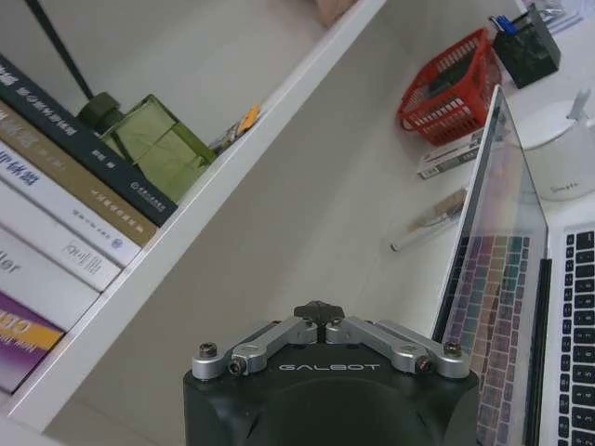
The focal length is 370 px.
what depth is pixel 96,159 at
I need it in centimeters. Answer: The camera sees pixel 96,159 at a depth of 25.3 centimeters.
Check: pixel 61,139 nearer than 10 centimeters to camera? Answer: Nope.
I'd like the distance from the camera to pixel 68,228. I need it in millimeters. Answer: The camera sees pixel 68,228 at a depth of 231 millimeters.
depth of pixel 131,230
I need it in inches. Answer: Pixel 131,230 has a depth from the camera of 10.0 inches.
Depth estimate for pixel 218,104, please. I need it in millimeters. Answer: Pixel 218,104 has a depth from the camera of 519 millimeters.
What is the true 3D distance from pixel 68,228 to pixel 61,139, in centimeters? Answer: Pixel 68,228 and pixel 61,139 are 6.2 centimeters apart.
